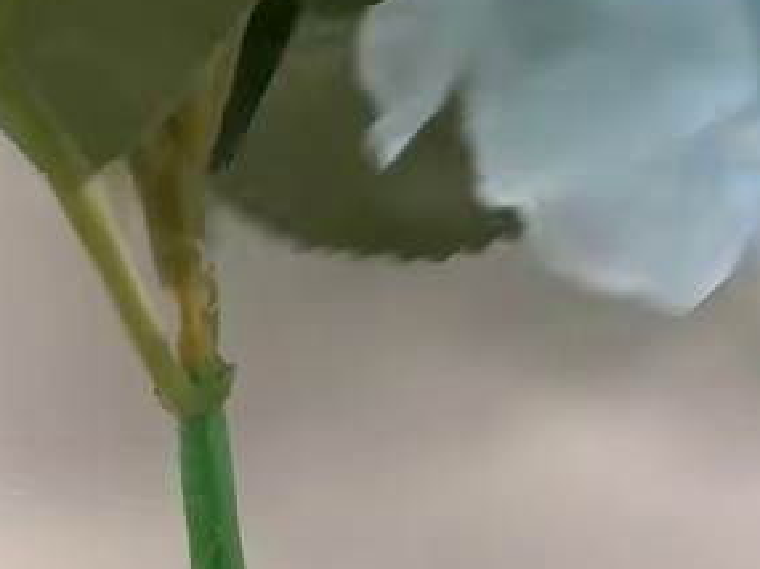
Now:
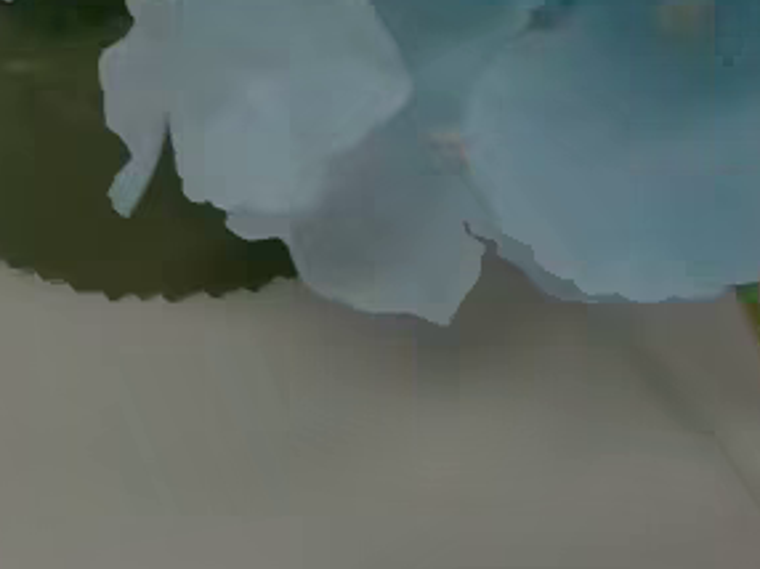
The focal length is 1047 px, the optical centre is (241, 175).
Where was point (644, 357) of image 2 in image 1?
out of view
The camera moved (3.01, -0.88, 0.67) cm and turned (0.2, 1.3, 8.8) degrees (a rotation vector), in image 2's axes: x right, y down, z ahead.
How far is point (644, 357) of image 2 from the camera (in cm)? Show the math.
Match in image 1: out of view, so can't triangulate
Estimated depth ≈ 19.0 cm
